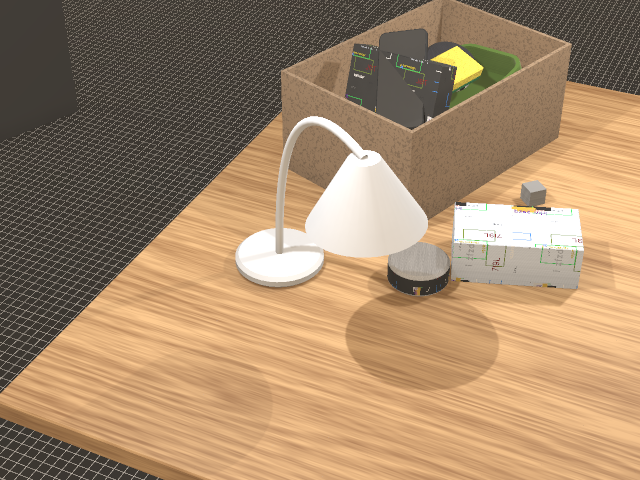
In this image, is the box at 516,245 narrower than 0.07 metres? (yes/no)
no
What's the distance from my viewpoint to the can at 419,270, in m? A rough figure will do. Leave out the unit.
1.5
camera to the box at 516,245 distance pls
In m, please. A rough figure will do. Leave out the unit.
1.5
How far is the phone at 392,83 from the block at 533,193, in m? A rough figure will do. Leave out the unit.
0.3
